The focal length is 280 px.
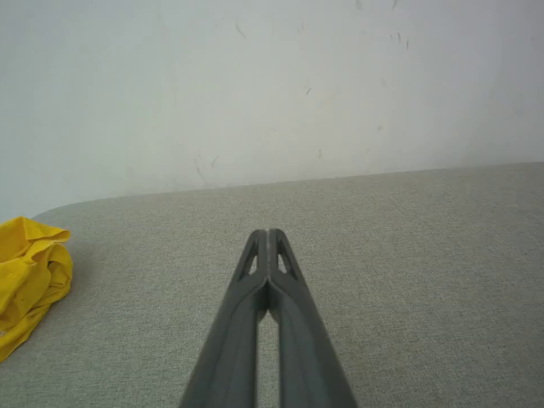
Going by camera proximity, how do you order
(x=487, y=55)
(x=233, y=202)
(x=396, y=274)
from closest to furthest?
(x=396, y=274), (x=233, y=202), (x=487, y=55)

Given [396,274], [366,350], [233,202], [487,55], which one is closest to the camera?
[366,350]

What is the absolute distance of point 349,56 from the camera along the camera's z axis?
0.497 metres

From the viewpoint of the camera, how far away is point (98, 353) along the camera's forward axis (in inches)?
9.25

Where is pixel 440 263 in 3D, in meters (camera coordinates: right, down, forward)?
(0.174, 0.062, 0.285)

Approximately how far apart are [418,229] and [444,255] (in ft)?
0.153

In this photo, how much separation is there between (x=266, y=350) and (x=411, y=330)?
0.121 metres

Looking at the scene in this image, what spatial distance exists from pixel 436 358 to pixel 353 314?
69mm

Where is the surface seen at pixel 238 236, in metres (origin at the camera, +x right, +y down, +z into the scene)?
(-0.042, 0.040, 0.345)

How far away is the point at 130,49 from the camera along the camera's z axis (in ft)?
1.541

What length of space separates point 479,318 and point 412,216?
14.8 centimetres

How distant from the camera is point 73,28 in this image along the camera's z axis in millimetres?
446

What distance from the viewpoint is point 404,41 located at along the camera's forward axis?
0.487 metres

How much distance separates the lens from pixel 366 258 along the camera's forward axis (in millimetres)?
297

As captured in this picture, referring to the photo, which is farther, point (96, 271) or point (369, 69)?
point (369, 69)

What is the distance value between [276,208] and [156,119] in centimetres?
32.3

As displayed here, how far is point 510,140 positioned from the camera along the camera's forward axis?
0.616m

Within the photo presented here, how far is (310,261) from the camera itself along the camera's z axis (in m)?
0.297

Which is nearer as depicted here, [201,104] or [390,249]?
[390,249]

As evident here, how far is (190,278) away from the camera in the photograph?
292 mm

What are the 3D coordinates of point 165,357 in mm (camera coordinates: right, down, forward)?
(-86, 125, 228)

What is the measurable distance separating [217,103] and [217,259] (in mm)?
339

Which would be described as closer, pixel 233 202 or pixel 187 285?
pixel 187 285
